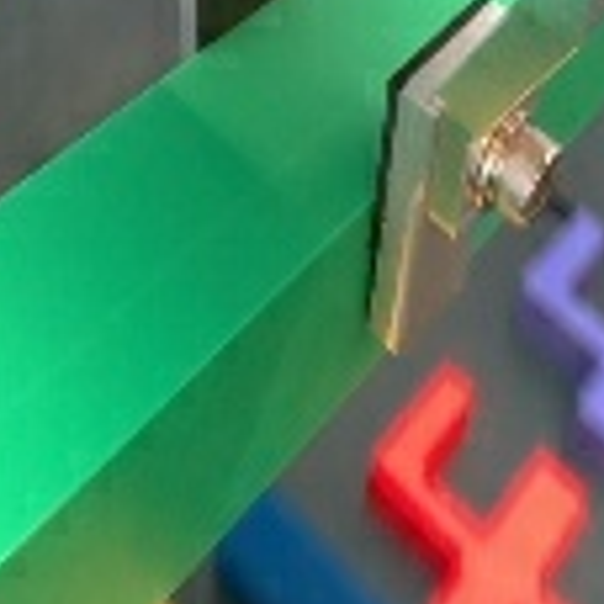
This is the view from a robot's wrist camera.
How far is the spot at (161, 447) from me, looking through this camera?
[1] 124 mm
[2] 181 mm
1

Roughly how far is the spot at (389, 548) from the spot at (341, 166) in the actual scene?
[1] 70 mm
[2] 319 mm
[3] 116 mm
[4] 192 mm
2

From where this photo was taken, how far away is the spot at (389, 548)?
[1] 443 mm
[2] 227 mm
1

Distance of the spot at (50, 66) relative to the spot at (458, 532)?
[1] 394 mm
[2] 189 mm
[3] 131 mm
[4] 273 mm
4

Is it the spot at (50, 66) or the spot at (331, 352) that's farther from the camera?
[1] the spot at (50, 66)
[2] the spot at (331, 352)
1

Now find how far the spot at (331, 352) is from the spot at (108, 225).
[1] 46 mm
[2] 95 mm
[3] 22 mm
1

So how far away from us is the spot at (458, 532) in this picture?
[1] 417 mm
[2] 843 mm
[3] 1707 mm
1

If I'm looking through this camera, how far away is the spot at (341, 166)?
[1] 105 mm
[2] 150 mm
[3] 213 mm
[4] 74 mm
2

